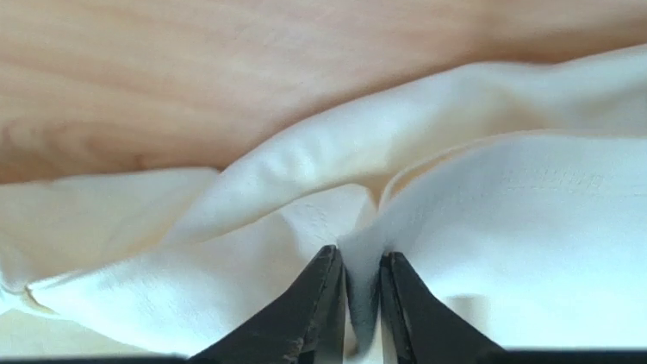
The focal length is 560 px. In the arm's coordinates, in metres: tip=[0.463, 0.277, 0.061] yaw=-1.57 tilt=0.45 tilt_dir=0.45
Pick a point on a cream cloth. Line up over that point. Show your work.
Cream cloth: at (535, 175)
Spot straight below the gripper: (359, 257)
Gap right in the image ≈ 0.045 m
Gap up in the image ≈ 0.017 m
Image right, in the arm's axes = (cos(yaw), sin(yaw)) = (cos(-1.57), sin(-1.57)) = (0.001, -1.000)
Image up, in the arm's axes = (-sin(yaw), cos(yaw)) = (1.000, 0.001)
Move = gap right × image right + gap up × image up = 0.045 × (0.001, -1.000) + 0.017 × (1.000, 0.001) = (0.017, -0.045) m
Target = tip + move = (0.463, 0.277) + (0.017, -0.045) = (0.480, 0.232) m
Length of the move = √(0.017² + (-0.045)²) = 0.048 m
Lined up before the move (within 0.02 m)? 0.048 ≥ 0.02, so no
